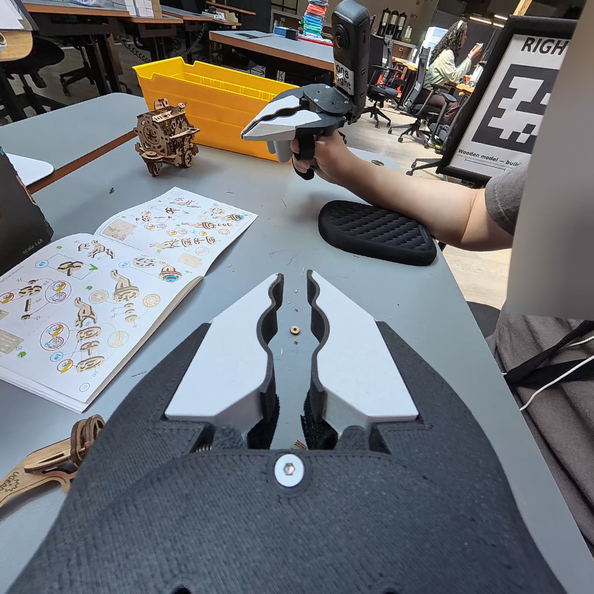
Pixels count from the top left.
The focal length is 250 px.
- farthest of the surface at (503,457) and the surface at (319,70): the surface at (319,70)
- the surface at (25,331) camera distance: 20 cm
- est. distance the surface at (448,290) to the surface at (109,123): 70 cm
